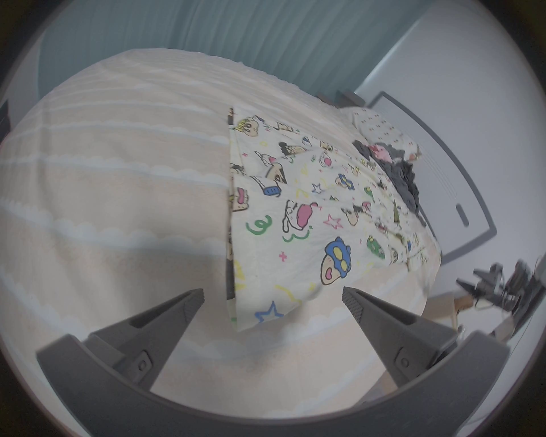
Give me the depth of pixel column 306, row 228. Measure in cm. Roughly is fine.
14
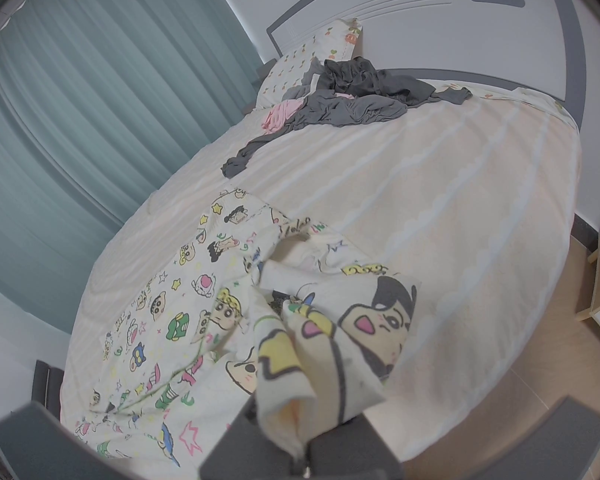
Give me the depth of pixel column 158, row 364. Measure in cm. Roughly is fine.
20
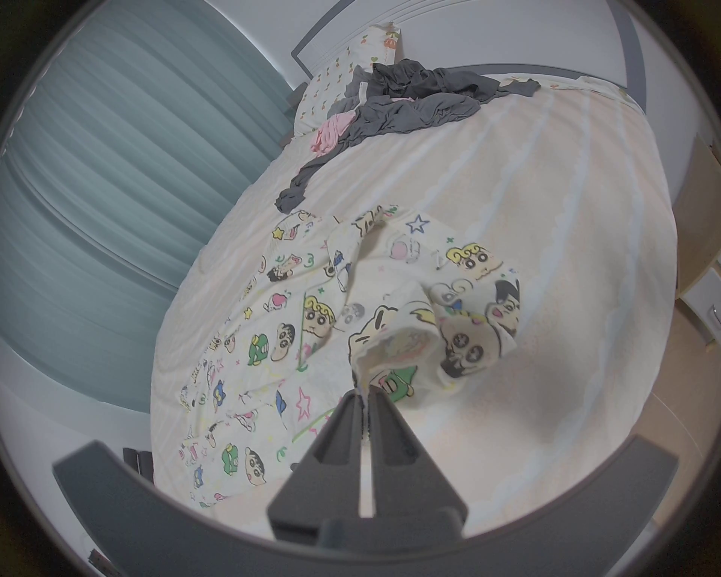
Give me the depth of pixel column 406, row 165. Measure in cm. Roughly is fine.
27
